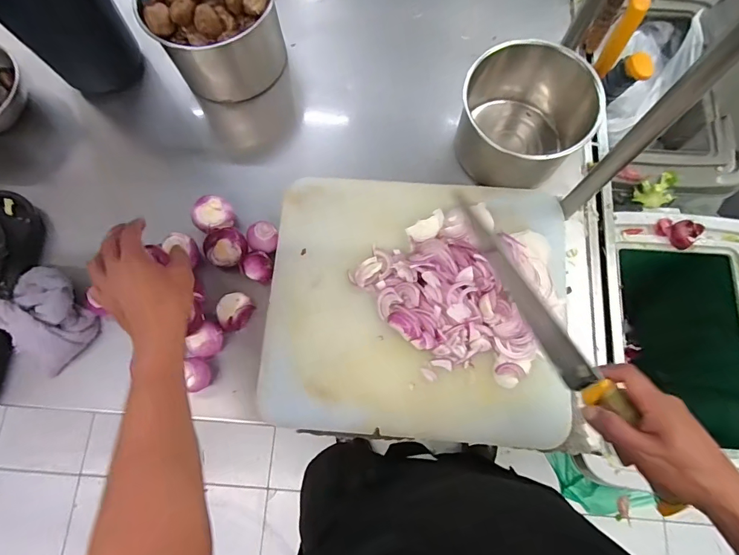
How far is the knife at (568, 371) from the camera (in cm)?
42.5
